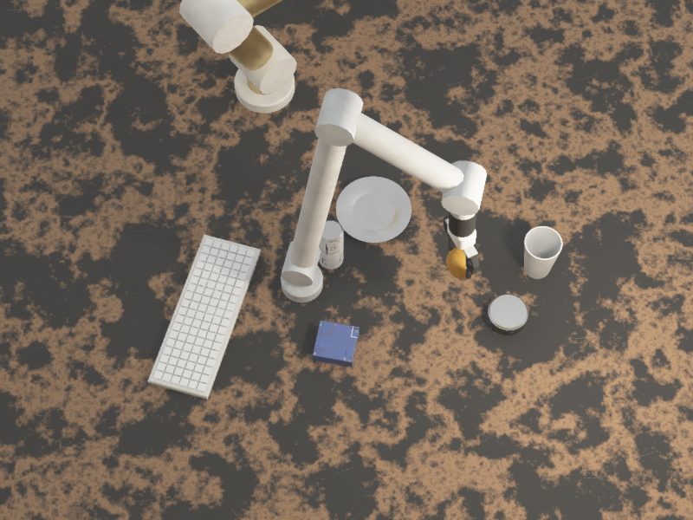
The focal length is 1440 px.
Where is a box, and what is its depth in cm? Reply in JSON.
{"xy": [335, 343], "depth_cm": 299.6}
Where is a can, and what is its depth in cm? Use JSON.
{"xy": [332, 245], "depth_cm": 300.2}
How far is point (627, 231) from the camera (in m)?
3.150
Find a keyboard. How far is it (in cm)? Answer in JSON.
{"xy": [204, 317], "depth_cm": 303.3}
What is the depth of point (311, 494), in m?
2.877
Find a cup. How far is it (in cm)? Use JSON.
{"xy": [540, 250], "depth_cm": 309.8}
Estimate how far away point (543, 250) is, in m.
3.092
